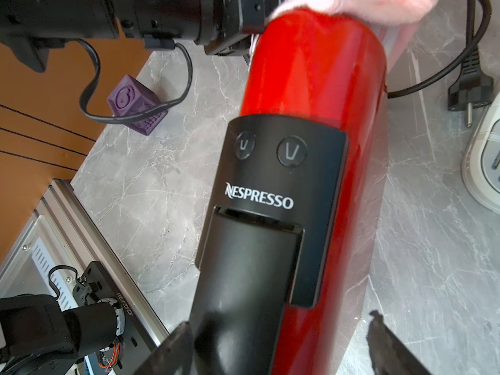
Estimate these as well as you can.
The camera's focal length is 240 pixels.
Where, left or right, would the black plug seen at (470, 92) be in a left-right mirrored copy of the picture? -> left
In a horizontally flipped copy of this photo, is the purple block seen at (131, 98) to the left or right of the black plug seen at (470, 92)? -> right
